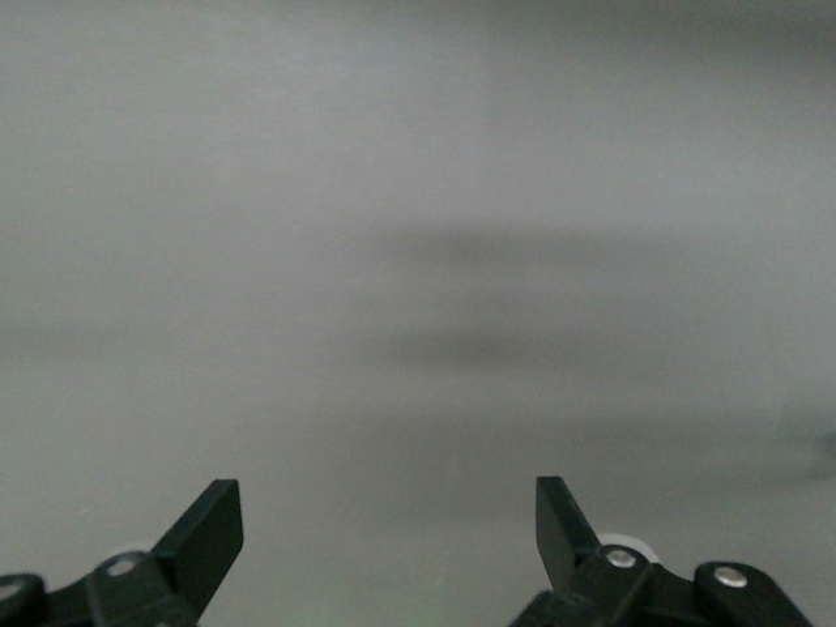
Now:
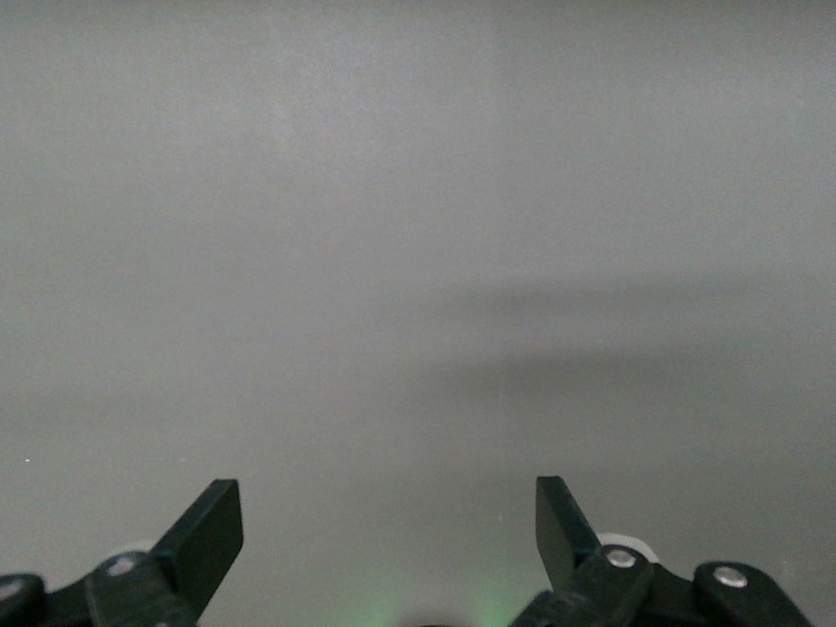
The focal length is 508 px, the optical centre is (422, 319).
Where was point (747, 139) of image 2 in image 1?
[743, 222]
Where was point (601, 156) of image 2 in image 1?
[589, 224]
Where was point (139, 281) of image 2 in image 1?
[40, 314]
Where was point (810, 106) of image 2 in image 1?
[809, 195]
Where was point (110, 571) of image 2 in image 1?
on the gripper
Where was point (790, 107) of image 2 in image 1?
[790, 194]
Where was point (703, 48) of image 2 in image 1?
[711, 121]
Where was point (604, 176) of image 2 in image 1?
[589, 247]
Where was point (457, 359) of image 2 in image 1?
[411, 425]
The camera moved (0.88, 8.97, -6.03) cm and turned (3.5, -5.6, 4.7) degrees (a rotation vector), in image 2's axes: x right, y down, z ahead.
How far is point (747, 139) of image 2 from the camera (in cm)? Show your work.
Match in image 1: (743, 222)
Lens distortion: small
Corrected for the turn = (743, 222) rotated by (-3.5, 5.6, -4.7) degrees = (804, 219)
Parallax in y = 219 - 139 = 80 px
Pixels from centre = 219 - 319 = -100 px
Depth = (focal length × move down - pixels from centre × move ahead) / parallax = (508 × 8.97 - (-100) × (-6.03)) / 80 = (4556.76 - 603) / 80 = 3953.76 / 80 = 49.4 cm
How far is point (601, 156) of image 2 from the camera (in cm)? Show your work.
Match in image 1: (589, 224)
Lens distortion: small
Corrected for the turn = (589, 224) rotated by (-3.5, 5.6, -4.7) degrees = (636, 237)
Parallax in y = 237 - 156 = 81 px
Pixels from centre = 237 - 319 = -82 px
Depth = (focal length × move down - pixels from centre × move ahead) / parallax = (508 × 8.97 - (-82) × (-6.03)) / 81 = (4556.76 - 494.46) / 81 = 4062.3 / 81 = 50.2 cm
